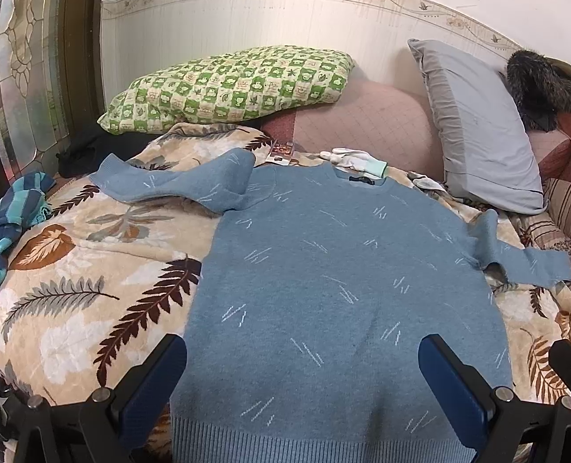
1. How big is the depth gap between the grey pillow at (479, 131) and the light blue knitted sweater at (324, 299)?
Something like 8.1 in.
2. how far is the light blue knitted sweater at (324, 299) from the green checked pillow at (231, 82) in real life
Around 22.2 in, point to point.
3. The green checked pillow at (231, 82) is how far from the camera?
Looks like 23.8 in.
4. Please tell me the depth of point (95, 112) as seen from the camera.
The camera is 37.1 in from point (95, 112).
